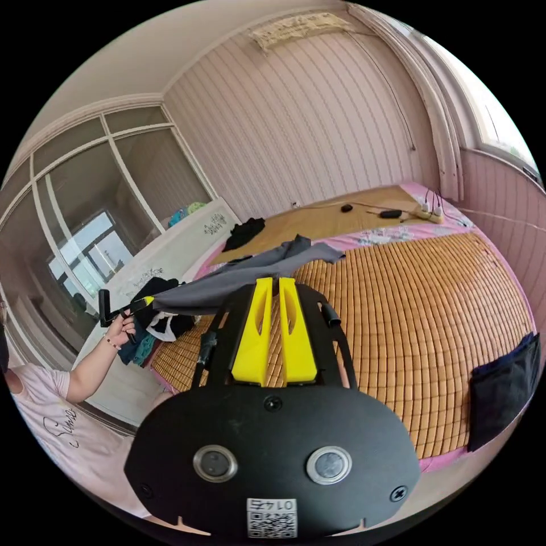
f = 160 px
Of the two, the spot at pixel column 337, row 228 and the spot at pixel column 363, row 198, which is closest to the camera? When the spot at pixel column 337, row 228 and the spot at pixel column 363, row 198 are compared by distance to the camera, the closer is the spot at pixel column 337, row 228.
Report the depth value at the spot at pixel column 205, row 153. The spot at pixel column 205, row 153 sits 1.55 meters from the camera.
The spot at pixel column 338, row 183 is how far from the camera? The depth at the spot at pixel column 338, row 183 is 1.42 meters.
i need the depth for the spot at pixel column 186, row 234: From where the picture was taken, the spot at pixel column 186, row 234 is about 1.47 meters away.
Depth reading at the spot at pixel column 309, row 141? The estimated depth of the spot at pixel column 309, row 141 from the camera is 1.22 meters.
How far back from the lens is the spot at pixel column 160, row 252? The spot at pixel column 160, row 252 appears at a camera distance of 1.23 meters.
